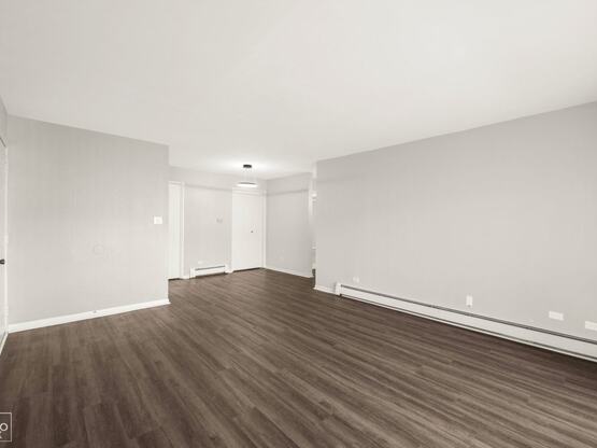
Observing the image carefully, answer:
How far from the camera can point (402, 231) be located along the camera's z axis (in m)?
4.37

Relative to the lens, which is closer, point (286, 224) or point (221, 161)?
point (221, 161)

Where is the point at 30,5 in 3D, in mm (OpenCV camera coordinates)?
(-1618, -1326, 1807)

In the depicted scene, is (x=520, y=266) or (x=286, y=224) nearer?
(x=520, y=266)

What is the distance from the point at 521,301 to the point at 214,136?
183 inches

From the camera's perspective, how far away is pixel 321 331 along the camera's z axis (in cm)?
360

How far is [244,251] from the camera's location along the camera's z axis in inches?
317

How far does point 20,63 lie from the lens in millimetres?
2466

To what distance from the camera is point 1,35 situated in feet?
6.88

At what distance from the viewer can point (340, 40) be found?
196cm

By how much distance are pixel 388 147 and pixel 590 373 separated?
367 centimetres

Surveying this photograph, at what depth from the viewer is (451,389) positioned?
229 centimetres

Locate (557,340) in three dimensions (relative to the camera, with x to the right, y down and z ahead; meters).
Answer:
(2.88, 1.29, 2.89)

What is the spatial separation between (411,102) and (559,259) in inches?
94.4

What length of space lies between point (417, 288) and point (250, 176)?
17.4ft

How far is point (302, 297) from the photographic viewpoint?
5216mm

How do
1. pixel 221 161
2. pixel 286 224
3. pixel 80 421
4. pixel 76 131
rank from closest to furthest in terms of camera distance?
pixel 80 421 < pixel 76 131 < pixel 221 161 < pixel 286 224

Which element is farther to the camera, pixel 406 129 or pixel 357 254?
pixel 357 254

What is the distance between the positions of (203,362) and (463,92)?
3.69 metres

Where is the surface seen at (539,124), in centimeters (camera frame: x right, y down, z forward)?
(282, -116, 306)

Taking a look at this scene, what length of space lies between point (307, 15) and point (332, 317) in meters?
3.64

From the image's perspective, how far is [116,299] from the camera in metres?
4.43

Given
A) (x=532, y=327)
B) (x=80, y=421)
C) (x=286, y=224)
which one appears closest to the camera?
(x=80, y=421)
